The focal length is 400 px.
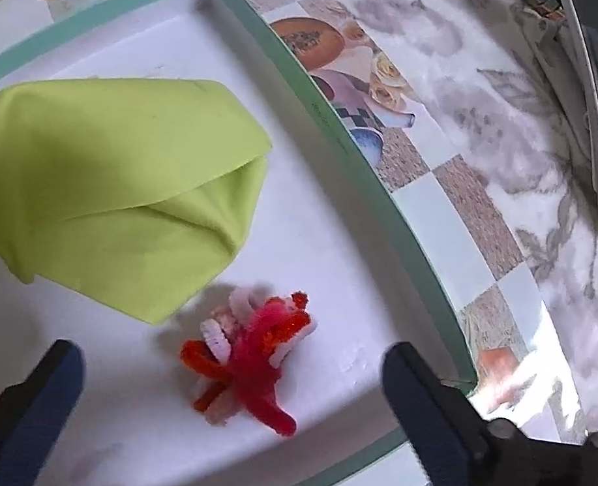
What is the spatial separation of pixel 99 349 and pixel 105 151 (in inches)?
3.27

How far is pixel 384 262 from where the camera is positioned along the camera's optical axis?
16.3 cm

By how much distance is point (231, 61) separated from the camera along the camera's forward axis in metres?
0.18

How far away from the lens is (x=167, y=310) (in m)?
0.15

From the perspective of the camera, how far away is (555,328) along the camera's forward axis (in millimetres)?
174

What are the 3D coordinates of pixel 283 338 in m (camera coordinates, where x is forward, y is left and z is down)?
(0.130, 0.005, 0.032)

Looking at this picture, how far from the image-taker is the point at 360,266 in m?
0.17

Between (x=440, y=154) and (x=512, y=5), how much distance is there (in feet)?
0.56

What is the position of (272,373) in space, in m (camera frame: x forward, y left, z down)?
(0.132, 0.008, 0.044)

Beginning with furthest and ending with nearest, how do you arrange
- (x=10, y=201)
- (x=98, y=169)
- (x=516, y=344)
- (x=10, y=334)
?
(x=516, y=344) > (x=10, y=334) > (x=98, y=169) > (x=10, y=201)

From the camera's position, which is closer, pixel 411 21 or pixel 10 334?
pixel 10 334

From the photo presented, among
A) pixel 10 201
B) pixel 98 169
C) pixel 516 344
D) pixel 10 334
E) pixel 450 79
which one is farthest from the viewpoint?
pixel 450 79

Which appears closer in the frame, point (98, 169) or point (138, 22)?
point (98, 169)

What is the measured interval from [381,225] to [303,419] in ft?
0.27

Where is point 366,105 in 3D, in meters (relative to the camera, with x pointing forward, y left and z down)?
(0.189, -0.035, -0.067)

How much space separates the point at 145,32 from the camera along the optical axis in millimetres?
184

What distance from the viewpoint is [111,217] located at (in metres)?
0.15

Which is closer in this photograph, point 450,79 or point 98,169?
point 98,169

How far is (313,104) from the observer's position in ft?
0.52

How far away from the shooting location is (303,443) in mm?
146

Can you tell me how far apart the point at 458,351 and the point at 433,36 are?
0.581 feet

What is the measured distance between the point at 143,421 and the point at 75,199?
0.09m

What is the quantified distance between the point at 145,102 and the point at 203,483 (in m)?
0.15
